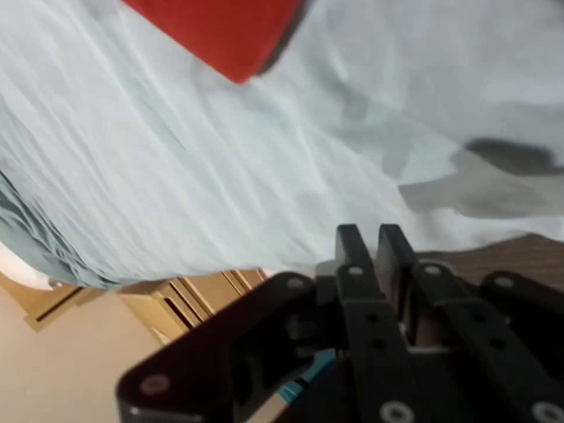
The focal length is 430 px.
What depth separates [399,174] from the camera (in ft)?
0.616

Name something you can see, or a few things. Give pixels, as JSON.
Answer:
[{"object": "cap", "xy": [225, 34]}]

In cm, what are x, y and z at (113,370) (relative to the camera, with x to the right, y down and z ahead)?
(-60.7, 57.2, 156.5)

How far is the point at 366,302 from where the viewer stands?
10.4cm

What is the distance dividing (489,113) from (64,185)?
0.655 m

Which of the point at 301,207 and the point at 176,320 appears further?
the point at 176,320

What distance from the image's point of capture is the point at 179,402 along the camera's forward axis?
0.082 metres

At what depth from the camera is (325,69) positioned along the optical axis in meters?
0.180

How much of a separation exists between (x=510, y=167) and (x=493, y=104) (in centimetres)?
2.5

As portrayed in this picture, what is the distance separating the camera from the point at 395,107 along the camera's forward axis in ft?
0.549

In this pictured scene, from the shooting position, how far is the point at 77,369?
1.491m

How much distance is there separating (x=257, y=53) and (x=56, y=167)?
1.780 feet

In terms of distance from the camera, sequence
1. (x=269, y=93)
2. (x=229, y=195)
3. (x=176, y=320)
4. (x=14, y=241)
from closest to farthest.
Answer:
(x=269, y=93) < (x=229, y=195) < (x=14, y=241) < (x=176, y=320)

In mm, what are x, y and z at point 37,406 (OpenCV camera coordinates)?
(-783, 626, 1402)

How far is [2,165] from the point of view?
97.2 cm

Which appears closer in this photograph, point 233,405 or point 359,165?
point 233,405

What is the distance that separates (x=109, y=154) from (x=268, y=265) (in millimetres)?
209

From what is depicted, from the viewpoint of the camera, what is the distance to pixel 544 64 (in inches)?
4.84
